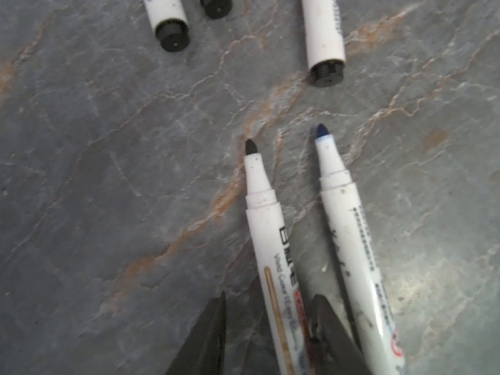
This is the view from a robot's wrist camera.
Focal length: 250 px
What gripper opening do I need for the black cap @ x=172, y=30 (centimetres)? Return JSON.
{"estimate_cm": 1.2}

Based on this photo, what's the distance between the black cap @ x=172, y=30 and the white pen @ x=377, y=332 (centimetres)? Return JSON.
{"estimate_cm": 13.1}

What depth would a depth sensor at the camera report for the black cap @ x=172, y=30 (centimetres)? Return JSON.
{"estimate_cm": 9.9}

